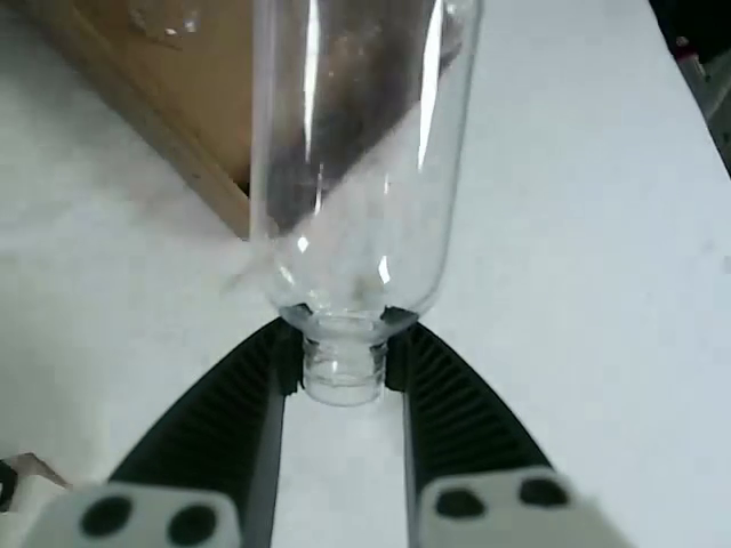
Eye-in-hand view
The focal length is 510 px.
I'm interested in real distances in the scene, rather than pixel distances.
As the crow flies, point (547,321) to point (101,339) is 28 cm.
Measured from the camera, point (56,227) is 24 cm away.
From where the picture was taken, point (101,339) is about 25 cm away.
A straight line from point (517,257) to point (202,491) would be 31 cm long.
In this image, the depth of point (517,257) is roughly 36 cm.
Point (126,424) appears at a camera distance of 25 cm.
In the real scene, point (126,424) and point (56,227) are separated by 10 cm, point to point.
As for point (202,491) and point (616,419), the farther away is point (616,419).
